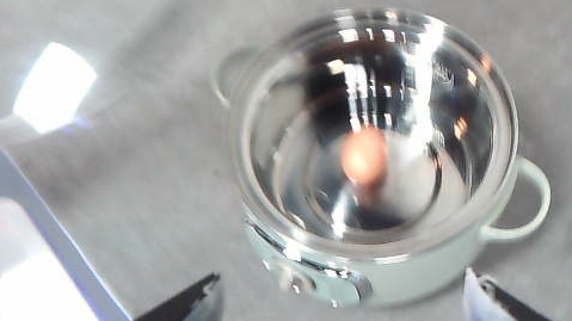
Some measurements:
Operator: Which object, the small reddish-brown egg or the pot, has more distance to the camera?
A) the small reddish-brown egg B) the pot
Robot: A
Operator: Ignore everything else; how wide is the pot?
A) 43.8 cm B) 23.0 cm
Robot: B
